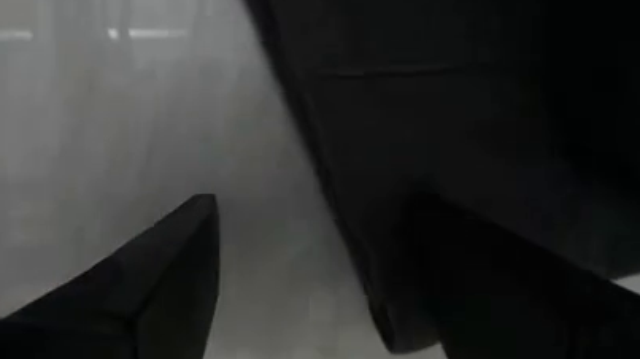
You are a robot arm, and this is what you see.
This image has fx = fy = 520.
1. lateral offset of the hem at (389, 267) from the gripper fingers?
Right 0.6 inches.
